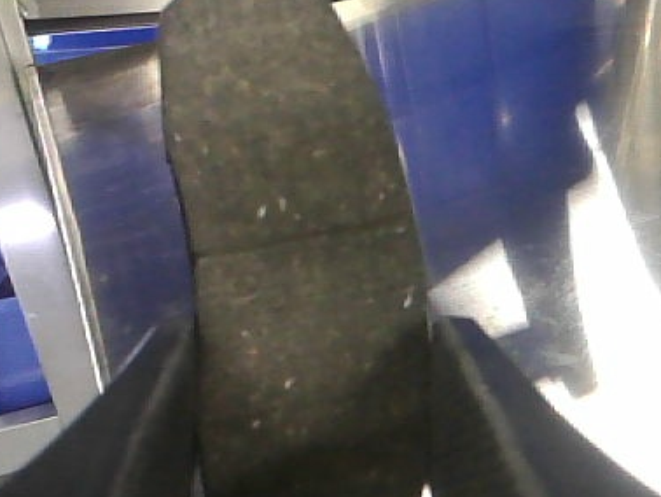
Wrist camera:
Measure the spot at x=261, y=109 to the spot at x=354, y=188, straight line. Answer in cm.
1.6 cm
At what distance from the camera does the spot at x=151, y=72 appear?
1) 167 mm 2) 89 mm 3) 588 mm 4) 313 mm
3)
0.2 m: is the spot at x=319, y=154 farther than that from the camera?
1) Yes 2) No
2)
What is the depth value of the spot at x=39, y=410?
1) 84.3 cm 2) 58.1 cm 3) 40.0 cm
1)
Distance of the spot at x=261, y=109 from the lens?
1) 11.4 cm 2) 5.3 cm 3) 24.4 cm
1)
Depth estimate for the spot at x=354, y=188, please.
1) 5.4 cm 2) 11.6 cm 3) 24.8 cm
2)
